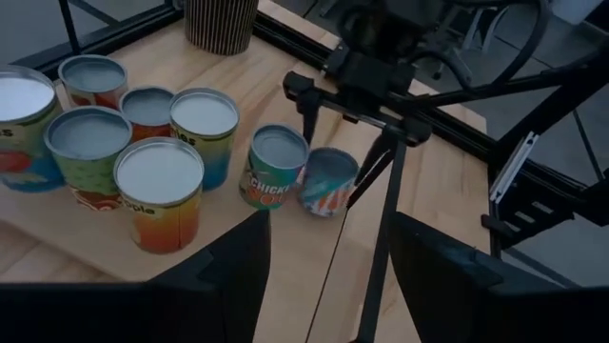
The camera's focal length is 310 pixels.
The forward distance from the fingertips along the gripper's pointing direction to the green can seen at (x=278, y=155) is 221 mm.
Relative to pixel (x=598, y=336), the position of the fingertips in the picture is higher.
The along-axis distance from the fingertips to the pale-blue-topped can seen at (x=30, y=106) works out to 163 mm.
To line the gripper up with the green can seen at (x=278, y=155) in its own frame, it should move 41 mm left and 39 mm down.
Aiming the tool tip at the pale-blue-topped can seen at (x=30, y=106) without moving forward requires 243 mm left and 22 mm up.
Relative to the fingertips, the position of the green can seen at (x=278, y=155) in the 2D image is higher.
